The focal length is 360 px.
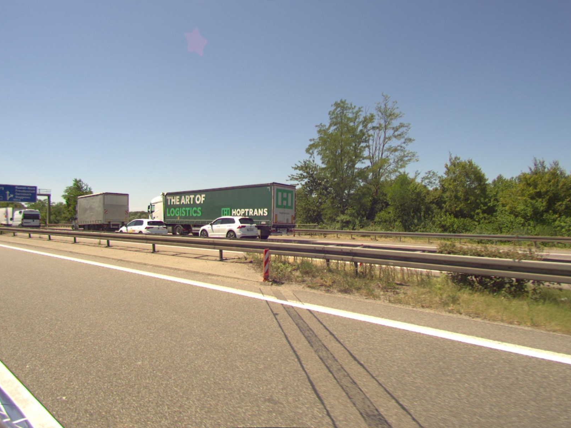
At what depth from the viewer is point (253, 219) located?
21.2 meters

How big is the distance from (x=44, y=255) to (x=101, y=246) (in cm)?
311

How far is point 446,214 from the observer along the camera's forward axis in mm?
28214

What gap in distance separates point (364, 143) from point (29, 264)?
33.3 m

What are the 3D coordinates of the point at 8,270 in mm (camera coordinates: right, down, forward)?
(-7800, 1560, 9759)

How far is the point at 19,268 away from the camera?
10.2m

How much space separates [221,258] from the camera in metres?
11.8

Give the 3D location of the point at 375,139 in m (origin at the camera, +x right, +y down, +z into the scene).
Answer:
(9.03, -7.19, 35.93)

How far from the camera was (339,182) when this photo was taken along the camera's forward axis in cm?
3399

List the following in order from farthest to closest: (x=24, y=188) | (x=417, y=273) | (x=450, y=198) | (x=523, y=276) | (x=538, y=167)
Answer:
1. (x=24, y=188)
2. (x=450, y=198)
3. (x=538, y=167)
4. (x=417, y=273)
5. (x=523, y=276)

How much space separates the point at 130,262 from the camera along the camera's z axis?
36.9 ft

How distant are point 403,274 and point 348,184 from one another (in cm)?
2601

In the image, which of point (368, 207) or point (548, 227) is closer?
point (548, 227)

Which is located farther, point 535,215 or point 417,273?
point 535,215

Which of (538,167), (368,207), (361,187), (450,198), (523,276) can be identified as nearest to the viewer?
(523,276)

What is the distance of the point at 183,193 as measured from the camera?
3109 cm

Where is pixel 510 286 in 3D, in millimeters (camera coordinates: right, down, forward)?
(3703, 1157, 6000)

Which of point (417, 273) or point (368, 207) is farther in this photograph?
point (368, 207)

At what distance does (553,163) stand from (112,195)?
34.7m

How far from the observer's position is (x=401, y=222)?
29.9m

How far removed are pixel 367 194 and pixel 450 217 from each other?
27.3 ft

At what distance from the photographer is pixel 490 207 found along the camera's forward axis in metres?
27.1

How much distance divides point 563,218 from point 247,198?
20.6 m
